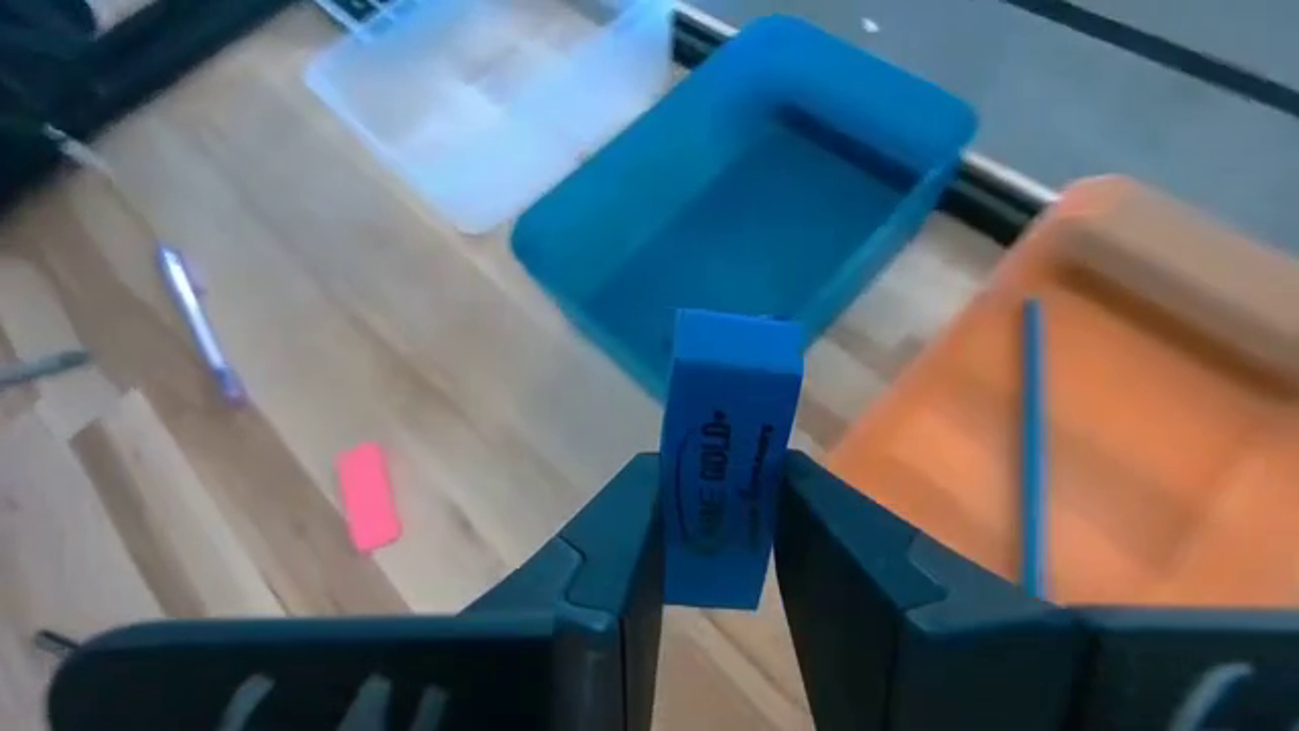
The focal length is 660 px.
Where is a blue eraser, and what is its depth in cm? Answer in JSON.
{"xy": [727, 437], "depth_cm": 9.3}
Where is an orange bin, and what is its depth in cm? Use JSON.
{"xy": [1137, 407], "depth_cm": 28.2}
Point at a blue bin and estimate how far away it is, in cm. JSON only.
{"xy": [762, 183], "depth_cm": 35.8}
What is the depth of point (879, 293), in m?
0.322
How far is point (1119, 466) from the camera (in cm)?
27.4
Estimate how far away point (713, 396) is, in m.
0.090
